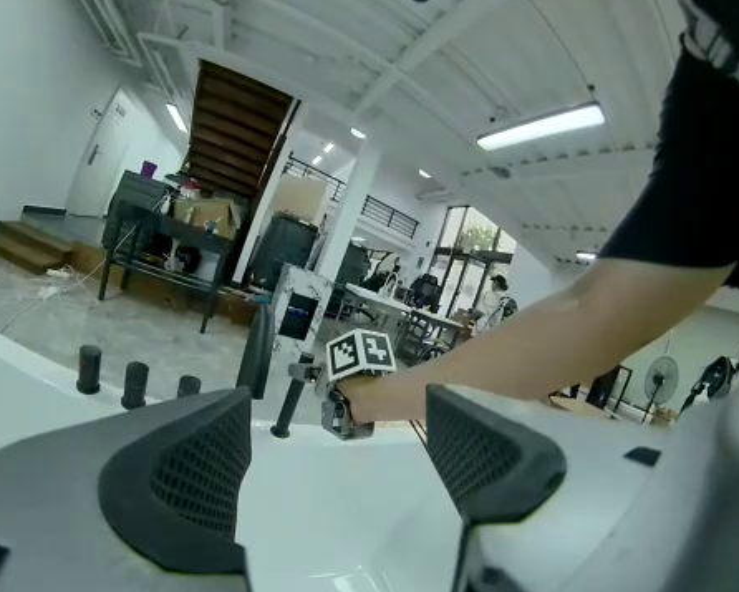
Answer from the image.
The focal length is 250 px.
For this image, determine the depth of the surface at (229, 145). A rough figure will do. Around 298 cm.
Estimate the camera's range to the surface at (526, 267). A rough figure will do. I'd say 595 cm.
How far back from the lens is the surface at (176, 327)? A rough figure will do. Around 175 cm.
